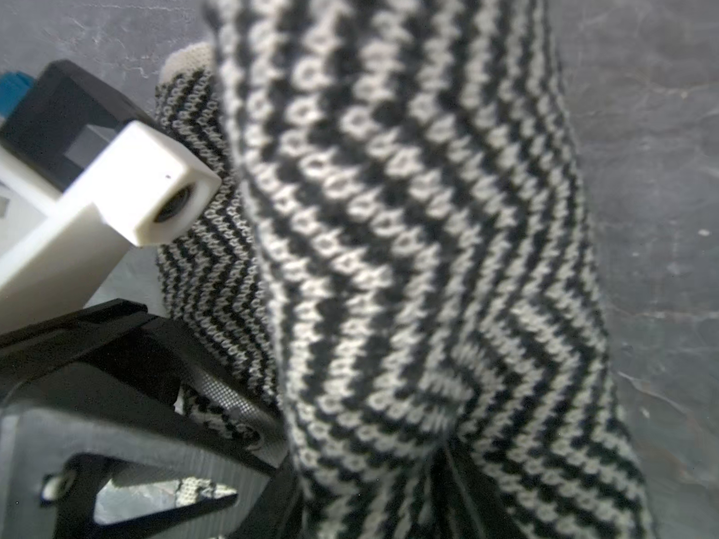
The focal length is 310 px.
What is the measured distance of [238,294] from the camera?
150 mm

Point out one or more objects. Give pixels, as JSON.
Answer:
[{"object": "scarf", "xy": [422, 231]}]

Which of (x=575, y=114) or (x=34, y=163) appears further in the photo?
(x=575, y=114)

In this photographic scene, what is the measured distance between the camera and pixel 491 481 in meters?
0.075

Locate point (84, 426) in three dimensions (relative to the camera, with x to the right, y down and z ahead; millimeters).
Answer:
(-78, 42, 93)

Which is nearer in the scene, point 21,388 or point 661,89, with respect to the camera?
point 21,388

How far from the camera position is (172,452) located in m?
0.101

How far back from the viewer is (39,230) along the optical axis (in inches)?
3.81

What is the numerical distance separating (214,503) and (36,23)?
0.389 meters

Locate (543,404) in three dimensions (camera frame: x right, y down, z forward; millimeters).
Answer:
(45, 31, 73)

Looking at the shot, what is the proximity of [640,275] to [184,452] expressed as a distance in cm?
17.4

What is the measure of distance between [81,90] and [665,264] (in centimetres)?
20.8

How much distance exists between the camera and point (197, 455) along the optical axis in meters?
0.104

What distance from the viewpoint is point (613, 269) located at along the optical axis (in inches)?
4.58

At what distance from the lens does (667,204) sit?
112mm

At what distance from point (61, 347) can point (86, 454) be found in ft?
0.114

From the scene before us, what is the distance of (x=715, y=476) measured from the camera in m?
0.101
